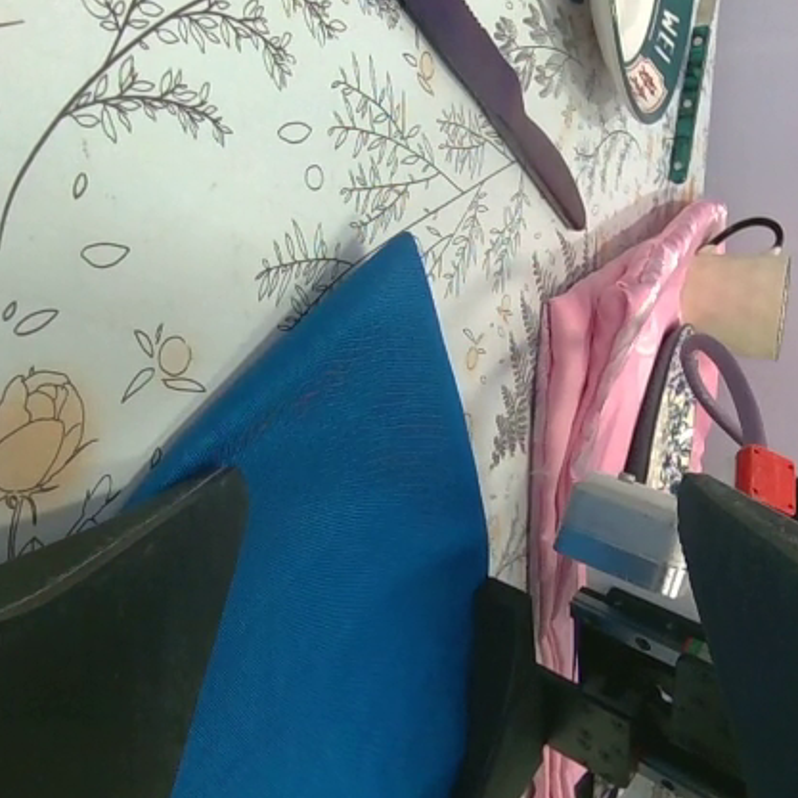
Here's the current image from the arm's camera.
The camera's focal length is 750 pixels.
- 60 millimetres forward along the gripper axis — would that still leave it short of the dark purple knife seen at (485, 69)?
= yes
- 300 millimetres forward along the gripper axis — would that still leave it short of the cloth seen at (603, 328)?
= no
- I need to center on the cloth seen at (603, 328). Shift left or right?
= right
